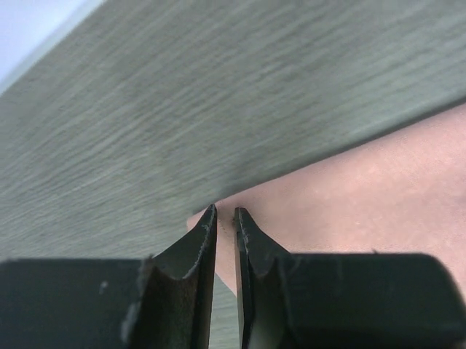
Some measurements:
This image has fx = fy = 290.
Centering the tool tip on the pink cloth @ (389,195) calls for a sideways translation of seven centimetres to the right.
